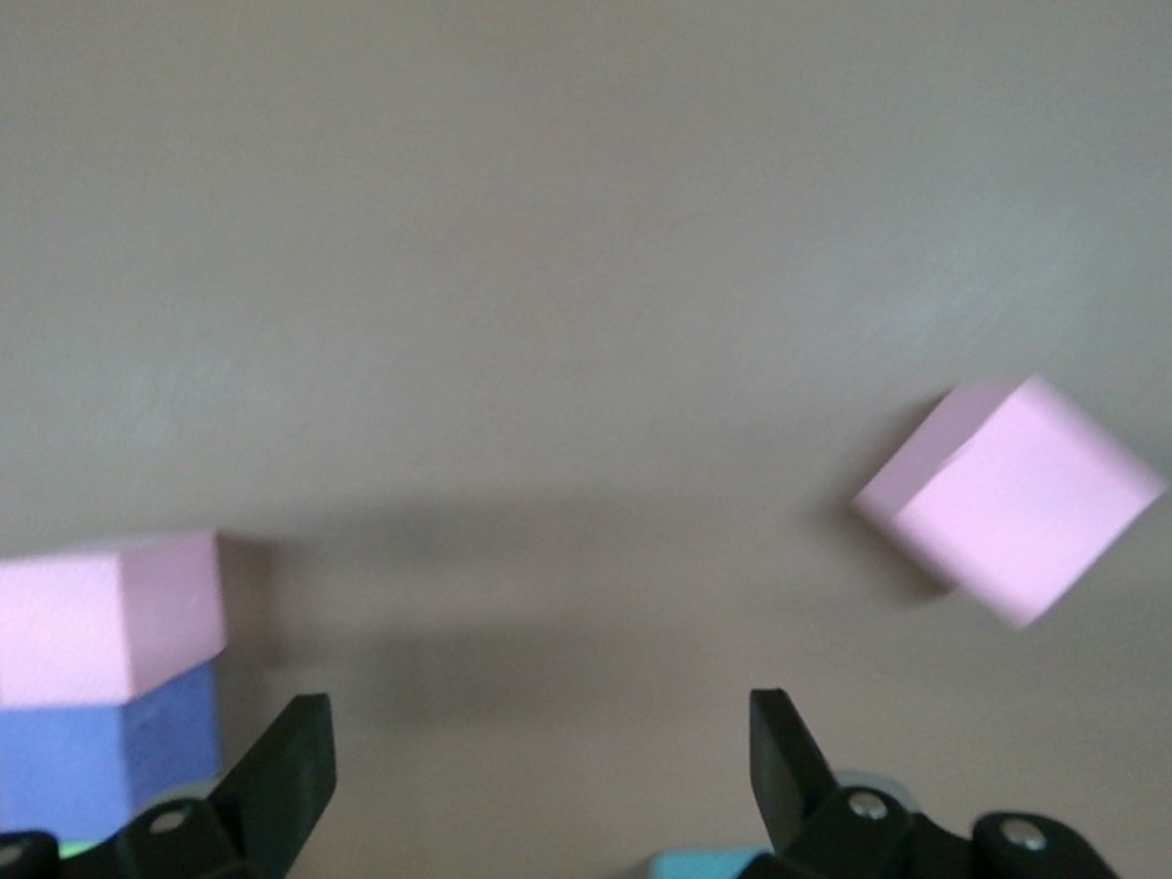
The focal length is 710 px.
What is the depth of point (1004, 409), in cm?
24.2
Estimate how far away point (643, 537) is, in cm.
31.9
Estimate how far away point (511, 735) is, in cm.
33.0
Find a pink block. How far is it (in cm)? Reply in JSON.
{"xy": [1011, 489], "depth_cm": 24.3}
